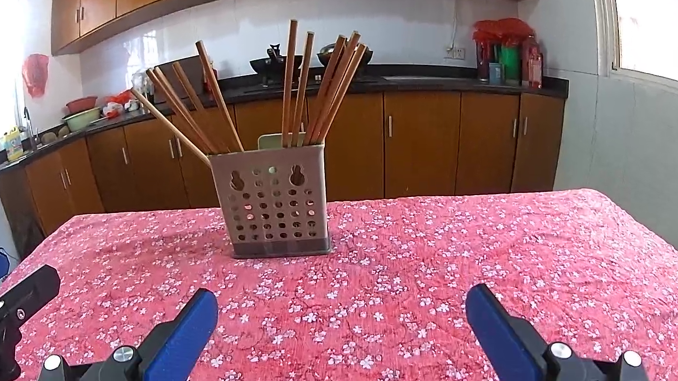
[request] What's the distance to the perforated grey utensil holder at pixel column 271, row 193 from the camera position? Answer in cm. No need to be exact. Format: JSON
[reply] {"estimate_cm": 34}
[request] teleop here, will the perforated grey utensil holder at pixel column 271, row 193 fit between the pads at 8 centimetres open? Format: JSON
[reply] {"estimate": false}
